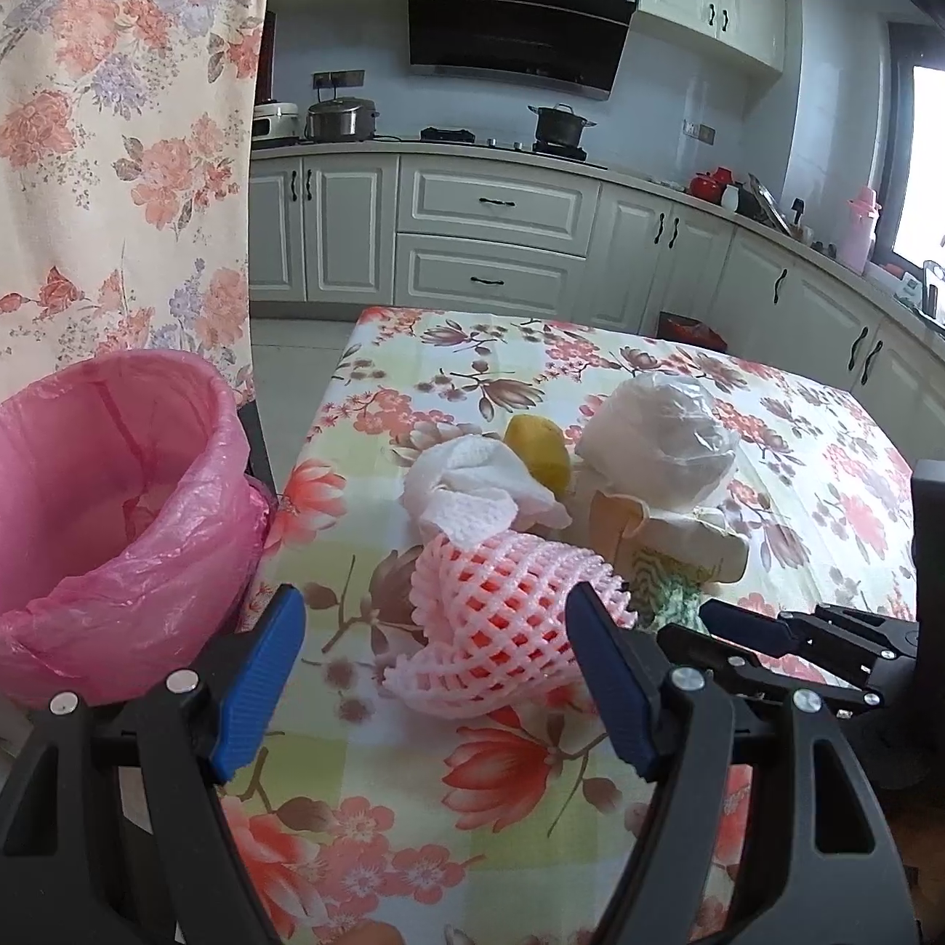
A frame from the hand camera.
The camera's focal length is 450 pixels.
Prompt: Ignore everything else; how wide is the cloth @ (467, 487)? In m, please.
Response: 0.057 meters.

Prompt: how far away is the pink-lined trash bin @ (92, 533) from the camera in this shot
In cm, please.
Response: 31.7 centimeters.

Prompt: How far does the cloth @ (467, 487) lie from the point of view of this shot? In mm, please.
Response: 183 millimeters.

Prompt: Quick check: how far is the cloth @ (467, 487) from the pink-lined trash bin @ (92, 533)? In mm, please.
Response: 352 millimeters.

